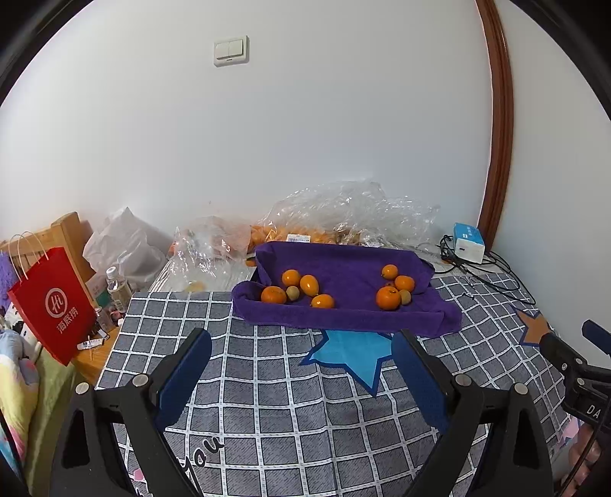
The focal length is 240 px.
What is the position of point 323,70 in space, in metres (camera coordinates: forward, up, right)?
(0.427, 0.477, 0.051)

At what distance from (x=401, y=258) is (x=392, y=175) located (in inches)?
9.73

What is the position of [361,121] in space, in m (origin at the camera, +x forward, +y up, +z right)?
(0.501, 0.364, 0.150)

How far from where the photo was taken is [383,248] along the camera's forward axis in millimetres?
501

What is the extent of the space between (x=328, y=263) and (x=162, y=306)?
349 mm

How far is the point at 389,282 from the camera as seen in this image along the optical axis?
427 mm

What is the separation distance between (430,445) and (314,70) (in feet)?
2.423

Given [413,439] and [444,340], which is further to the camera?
[444,340]

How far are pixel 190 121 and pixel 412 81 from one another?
597mm

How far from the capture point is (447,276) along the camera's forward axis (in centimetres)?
45.8

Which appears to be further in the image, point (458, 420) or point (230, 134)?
point (230, 134)

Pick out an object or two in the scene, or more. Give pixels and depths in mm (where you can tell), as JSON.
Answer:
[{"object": "purple towel", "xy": [343, 313], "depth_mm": 337}, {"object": "blue-white box", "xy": [467, 242], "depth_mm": 512}, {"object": "red paper bag", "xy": [53, 301]}, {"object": "bigger orange", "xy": [388, 298], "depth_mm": 365}]

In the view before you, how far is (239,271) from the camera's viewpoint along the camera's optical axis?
44.5 centimetres

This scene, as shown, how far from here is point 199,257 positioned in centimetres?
45.3

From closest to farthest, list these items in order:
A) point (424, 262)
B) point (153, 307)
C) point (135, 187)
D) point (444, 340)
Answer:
point (444, 340) → point (153, 307) → point (424, 262) → point (135, 187)

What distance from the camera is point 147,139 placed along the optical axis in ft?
1.580

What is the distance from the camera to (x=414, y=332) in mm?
333

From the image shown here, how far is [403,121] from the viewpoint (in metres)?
0.496
